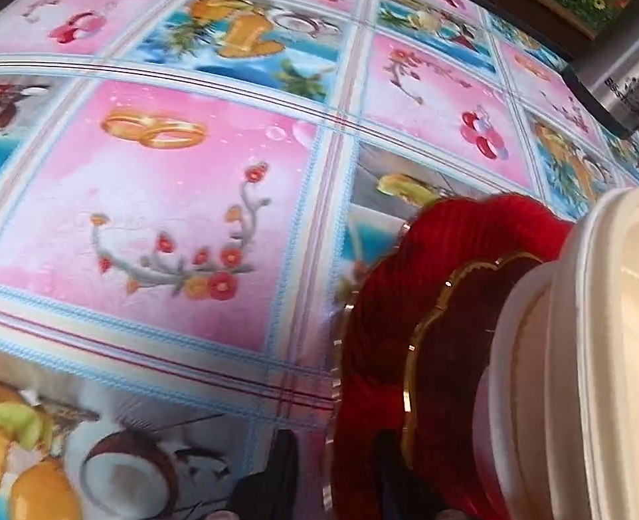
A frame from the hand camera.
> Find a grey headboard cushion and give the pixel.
This photo doesn't show any grey headboard cushion.
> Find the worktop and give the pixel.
x=153, y=206
